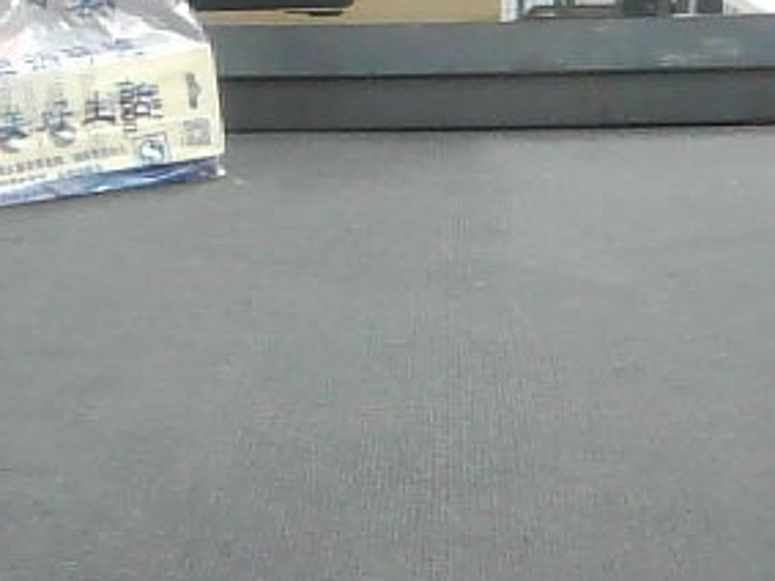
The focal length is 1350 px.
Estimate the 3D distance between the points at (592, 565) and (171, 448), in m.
0.168
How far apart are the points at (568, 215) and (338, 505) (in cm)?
39.8
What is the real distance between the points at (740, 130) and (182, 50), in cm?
41.4
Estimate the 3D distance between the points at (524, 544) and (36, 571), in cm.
14.6
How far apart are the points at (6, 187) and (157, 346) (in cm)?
31.5
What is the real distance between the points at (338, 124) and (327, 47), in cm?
5.7
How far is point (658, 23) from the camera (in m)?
1.001
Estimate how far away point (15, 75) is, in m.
0.825
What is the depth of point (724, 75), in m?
1.022
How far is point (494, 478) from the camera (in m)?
0.462
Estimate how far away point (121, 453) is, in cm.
47.8
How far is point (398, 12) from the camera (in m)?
1.041
